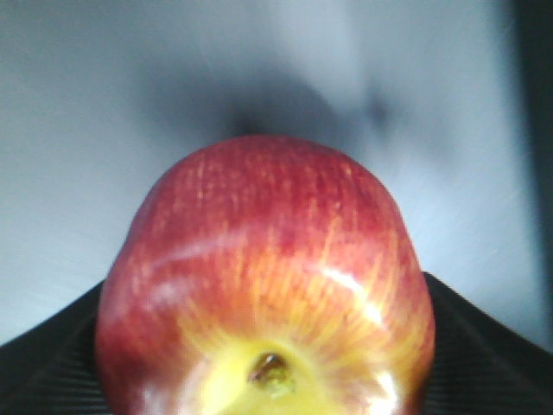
Camera distance of point (174, 151) in millimetres?
167 mm
What's the range from the camera to point (441, 236) in millimetres?
176 mm
How far does point (470, 117) lie from the point of view of this shot in millimetres?
160 mm
What's the camera's distance to point (437, 95) in millimetres?
158 mm
which is nearer, point (359, 348) or point (173, 131)
point (359, 348)
From the camera, how far is point (299, 234) in millimetres?
78 mm
How far is it from point (437, 95) over to point (359, 348) in millimetres?
108 mm
